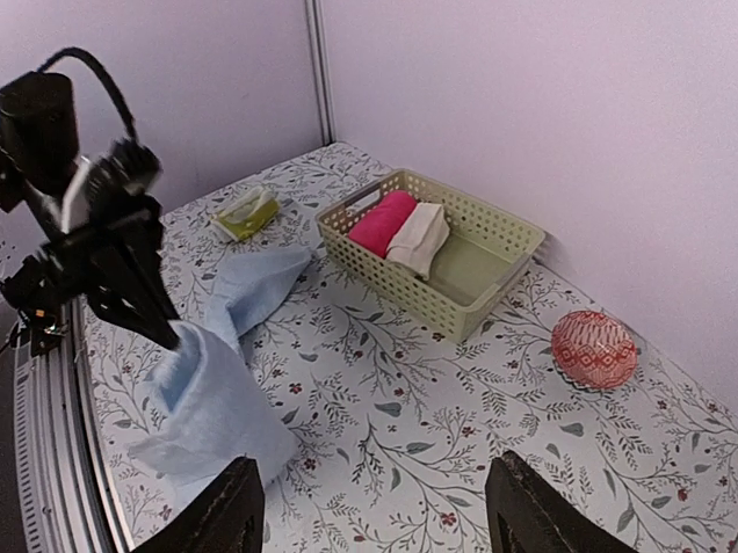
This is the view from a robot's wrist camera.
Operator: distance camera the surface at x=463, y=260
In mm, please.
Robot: about 621 millimeters
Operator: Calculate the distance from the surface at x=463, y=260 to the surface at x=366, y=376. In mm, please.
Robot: about 254 millimeters
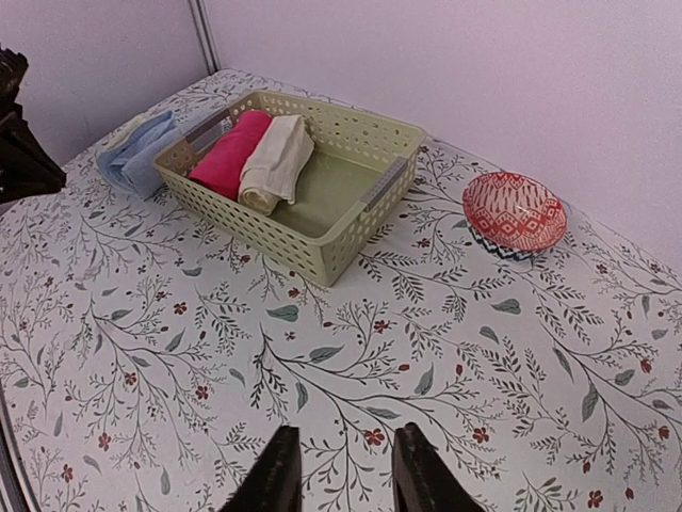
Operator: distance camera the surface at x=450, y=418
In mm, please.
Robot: about 277 millimeters
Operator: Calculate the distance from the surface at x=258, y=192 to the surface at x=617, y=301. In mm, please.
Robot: about 435 millimeters
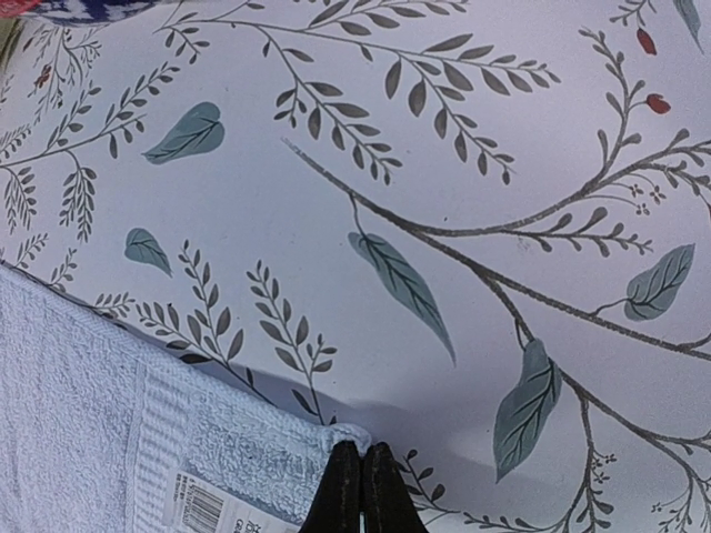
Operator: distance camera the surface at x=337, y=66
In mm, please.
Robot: about 100 millimeters
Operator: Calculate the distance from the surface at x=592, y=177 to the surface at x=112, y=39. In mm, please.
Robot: about 185 millimeters
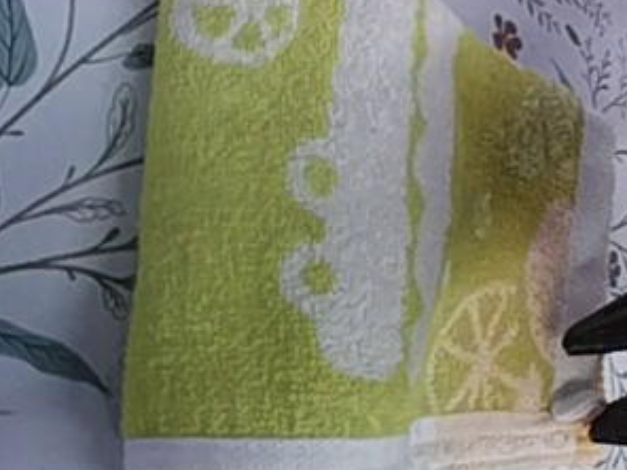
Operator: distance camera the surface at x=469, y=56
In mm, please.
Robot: about 198 millimeters
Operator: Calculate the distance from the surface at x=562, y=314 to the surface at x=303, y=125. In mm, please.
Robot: about 121 millimeters
